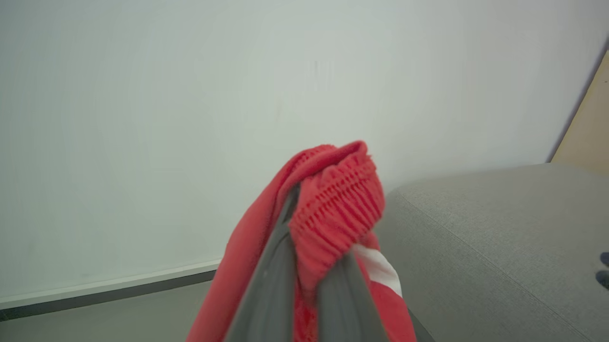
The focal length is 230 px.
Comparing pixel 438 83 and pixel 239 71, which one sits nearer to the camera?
pixel 239 71

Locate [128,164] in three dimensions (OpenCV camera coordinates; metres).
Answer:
(-0.368, -0.034, 0.460)

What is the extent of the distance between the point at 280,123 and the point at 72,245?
549mm

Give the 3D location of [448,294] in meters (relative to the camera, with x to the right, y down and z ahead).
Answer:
(0.279, 0.225, 0.438)

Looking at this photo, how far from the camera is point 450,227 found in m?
0.472

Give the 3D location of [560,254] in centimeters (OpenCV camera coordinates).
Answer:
(45.3, 13.4, 38.1)

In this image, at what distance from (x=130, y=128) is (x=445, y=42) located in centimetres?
79.0

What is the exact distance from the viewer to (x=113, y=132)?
1.403 ft

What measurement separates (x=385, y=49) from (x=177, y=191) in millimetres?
604

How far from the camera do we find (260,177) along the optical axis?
58.8cm

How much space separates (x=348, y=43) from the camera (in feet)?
1.702

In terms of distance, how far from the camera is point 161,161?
0.483 meters

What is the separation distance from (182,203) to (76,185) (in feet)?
0.670

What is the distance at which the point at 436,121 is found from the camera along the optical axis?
2.386ft

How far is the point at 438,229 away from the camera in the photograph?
48.2cm

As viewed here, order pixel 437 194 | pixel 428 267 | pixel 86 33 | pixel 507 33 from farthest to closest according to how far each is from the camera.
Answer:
pixel 507 33 > pixel 437 194 > pixel 428 267 > pixel 86 33

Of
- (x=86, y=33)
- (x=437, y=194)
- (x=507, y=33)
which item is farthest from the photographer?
(x=507, y=33)

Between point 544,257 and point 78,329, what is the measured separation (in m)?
0.957

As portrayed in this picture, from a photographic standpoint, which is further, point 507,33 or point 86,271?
point 507,33

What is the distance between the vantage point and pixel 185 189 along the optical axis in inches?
20.81

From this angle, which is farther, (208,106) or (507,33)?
(507,33)

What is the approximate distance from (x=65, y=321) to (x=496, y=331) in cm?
88.4

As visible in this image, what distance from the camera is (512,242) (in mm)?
414
